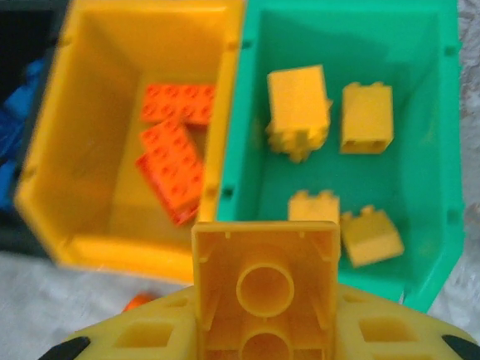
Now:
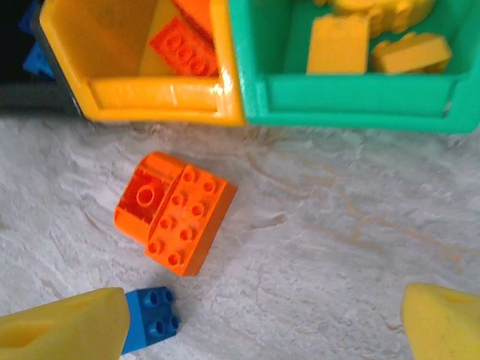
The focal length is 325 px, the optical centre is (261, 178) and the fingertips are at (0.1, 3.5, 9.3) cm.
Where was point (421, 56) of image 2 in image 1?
[380, 250]
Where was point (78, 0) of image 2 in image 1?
[55, 165]
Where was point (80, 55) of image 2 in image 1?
[57, 216]
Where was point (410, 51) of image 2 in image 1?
[371, 244]
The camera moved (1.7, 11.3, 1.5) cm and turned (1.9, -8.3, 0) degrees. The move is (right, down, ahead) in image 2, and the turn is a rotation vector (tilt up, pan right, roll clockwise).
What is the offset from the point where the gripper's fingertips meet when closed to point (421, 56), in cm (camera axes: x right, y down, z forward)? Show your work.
In image 1: (380, 250)
Lens distortion: small
Corrected for the turn = (380, 250) rotated by (-1.9, 8.3, 0) degrees = (438, 267)
Disparity in y = 267 - 56 = 211 px
Pixels from centre = 267 - 178 = 89 px
Depth = (focal length * move down - pixels from centre * move ahead) / disparity = (325 * 11.3 - 89 * 1.5) / 211 = (3672.5 - 133.5) / 211 = 3539 / 211 = 16.8 cm
Right of the camera: about 8.4 cm
Down from the camera: about -6.4 cm
Offset = (right, down, depth) - fingertips = (8.4, -6.4, 16.8) - (0.1, 3.5, 9.3) = (8.3, -9.9, 7.5) cm
Between the fingers? no
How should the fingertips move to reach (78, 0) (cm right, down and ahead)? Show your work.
In image 1: (55, 165)
Lens distortion: small
Corrected for the turn = (55, 165) rotated by (-1.9, 8.3, 0) degrees = (116, 176)
Disparity in y = 176 - 0 = 176 px
Pixels from centre = 176 - 178 = -2 px
Depth = (focal length * move down - pixels from centre * move ahead) / disparity = (325 * 11.3 - (-2) * 1.5) / 176 = (3672.5 - (-3)) / 176 = 3675.5 / 176 = 20.9 cm
Right of the camera: about -11.9 cm
Down from the camera: about -11.6 cm
Offset = (right, down, depth) - fingertips = (-11.9, -11.6, 20.9) - (0.1, 3.5, 9.3) = (-12.0, -15.1, 11.6) cm
Between the fingers? no
